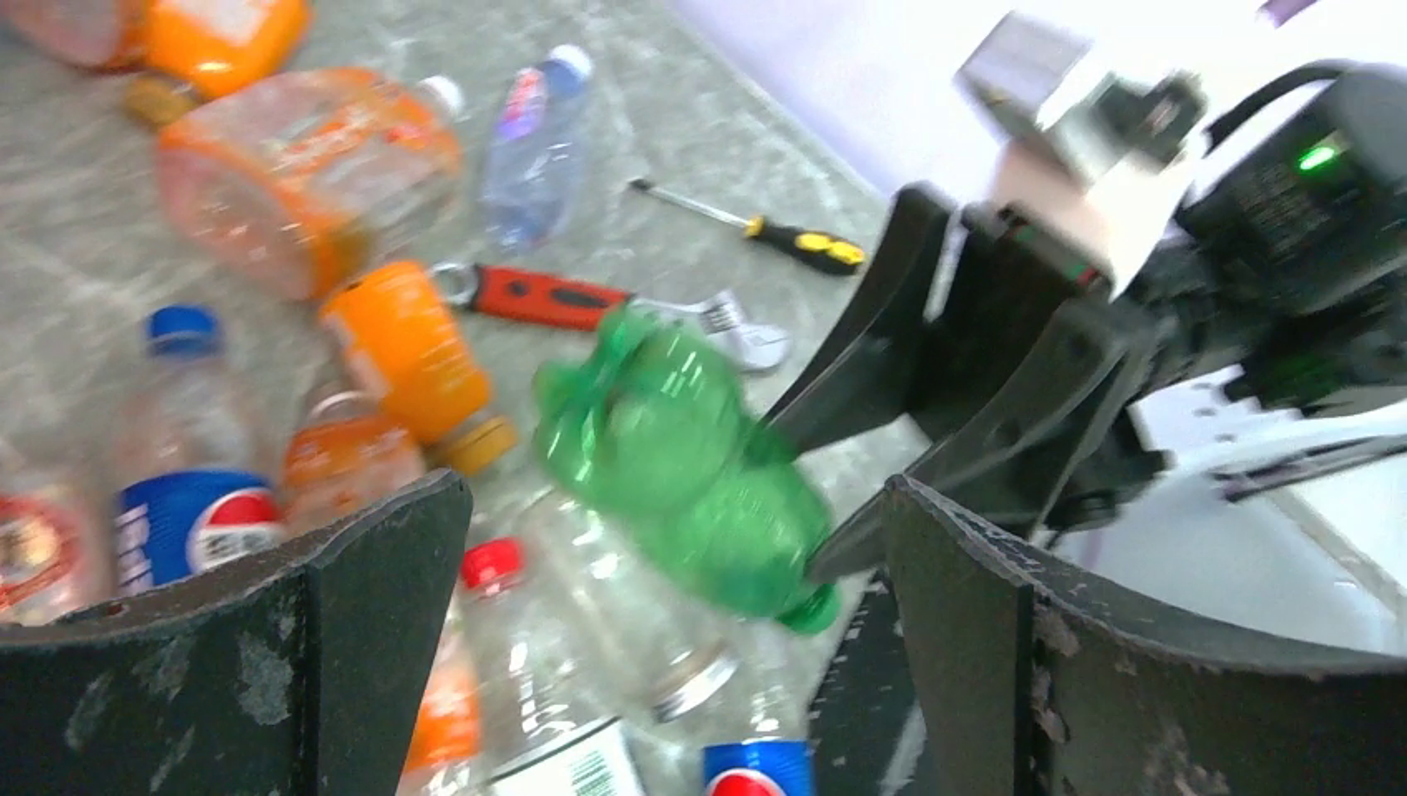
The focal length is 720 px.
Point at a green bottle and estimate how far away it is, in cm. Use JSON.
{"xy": [652, 443], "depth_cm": 19.7}
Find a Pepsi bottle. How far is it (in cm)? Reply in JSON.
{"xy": [193, 455], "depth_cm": 31.3}
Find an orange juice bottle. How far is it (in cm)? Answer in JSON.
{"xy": [309, 166], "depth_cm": 39.8}
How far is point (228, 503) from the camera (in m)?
0.31
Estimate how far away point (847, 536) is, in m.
0.23
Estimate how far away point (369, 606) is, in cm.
10.5
